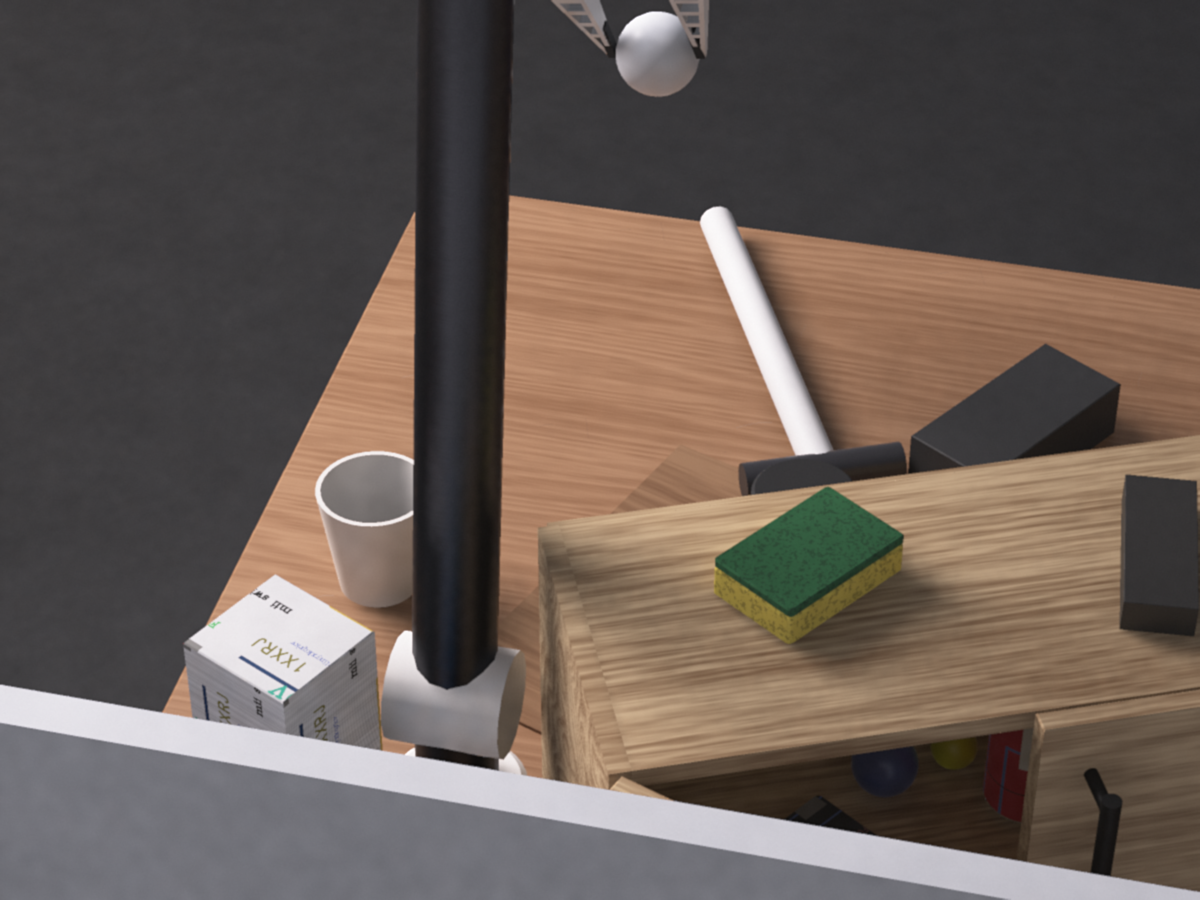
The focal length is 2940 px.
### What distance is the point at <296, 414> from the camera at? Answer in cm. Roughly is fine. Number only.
321

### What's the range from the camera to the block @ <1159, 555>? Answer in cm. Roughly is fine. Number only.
158

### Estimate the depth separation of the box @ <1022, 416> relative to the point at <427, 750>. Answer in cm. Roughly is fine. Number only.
29

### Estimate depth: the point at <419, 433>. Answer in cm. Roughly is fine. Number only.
158

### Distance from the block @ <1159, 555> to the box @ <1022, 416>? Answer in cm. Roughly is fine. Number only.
41

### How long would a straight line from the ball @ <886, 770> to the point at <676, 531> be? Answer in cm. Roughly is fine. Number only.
21

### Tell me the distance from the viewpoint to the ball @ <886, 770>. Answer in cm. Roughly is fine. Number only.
172

